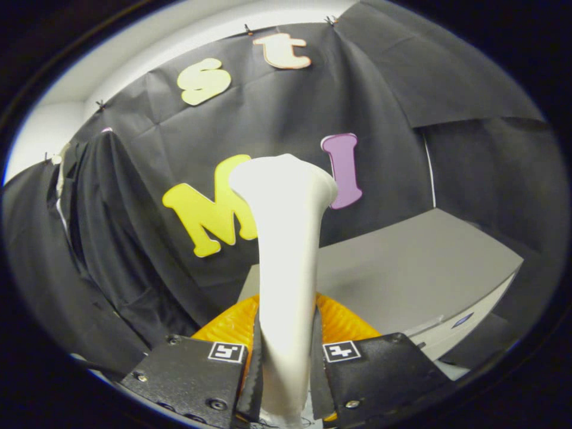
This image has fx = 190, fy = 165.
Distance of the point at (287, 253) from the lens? roughly 12.0 centimeters
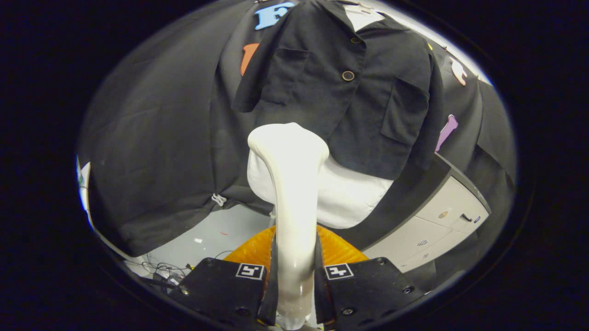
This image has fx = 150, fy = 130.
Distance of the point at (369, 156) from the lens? roughly 27.7 centimeters
